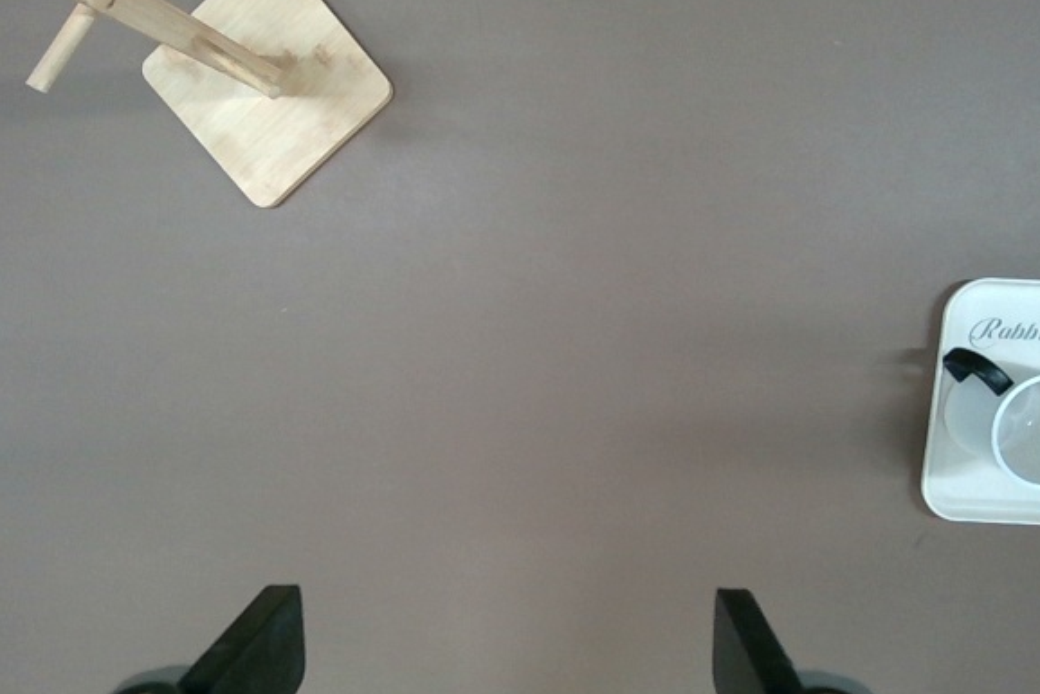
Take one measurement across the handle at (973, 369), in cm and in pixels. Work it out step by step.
Actual size ≈ 5.7 cm
Edges: (943, 358), (1012, 383)
Size in pixels = √((1012 − 943)² + (383 − 358)²) = 73 px
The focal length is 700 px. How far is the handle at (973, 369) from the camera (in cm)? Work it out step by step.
Distance from the camera = focal length × actual size / size in pixels = 700 × 5.7 / 73 = 54.7 cm
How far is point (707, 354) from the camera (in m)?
0.629
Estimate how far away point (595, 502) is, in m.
0.655
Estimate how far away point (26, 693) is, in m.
0.710
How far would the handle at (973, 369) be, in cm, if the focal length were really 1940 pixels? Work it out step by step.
Distance from the camera = focal length × actual size / size in pixels = 1940 × 5.7 / 73 = 151.5 cm
